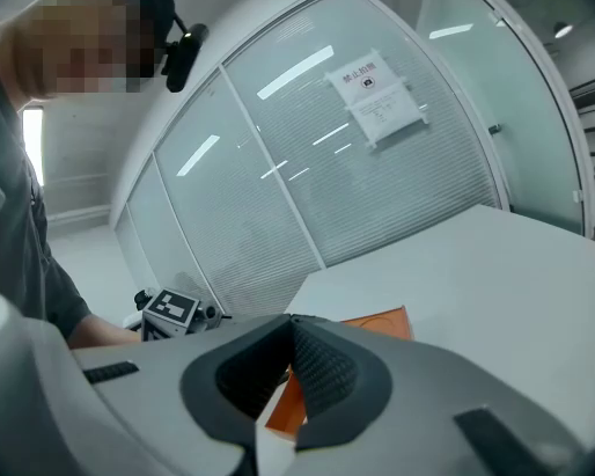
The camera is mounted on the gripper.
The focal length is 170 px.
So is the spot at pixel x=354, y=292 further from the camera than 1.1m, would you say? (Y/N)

N

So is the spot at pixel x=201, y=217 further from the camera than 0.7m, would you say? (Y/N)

Y

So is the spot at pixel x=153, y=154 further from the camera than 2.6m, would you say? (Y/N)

N

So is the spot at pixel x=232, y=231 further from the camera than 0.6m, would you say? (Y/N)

Y

